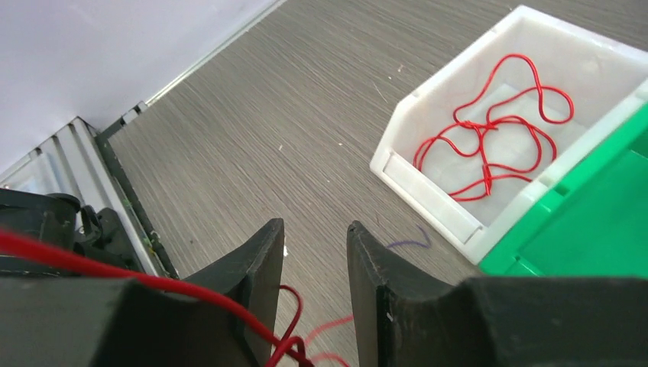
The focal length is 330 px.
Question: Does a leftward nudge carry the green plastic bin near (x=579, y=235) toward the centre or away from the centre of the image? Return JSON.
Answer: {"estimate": "toward the centre"}

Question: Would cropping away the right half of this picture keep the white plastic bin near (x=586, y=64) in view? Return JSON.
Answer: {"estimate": "no"}

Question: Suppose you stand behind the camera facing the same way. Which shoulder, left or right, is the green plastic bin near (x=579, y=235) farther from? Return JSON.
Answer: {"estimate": "left"}

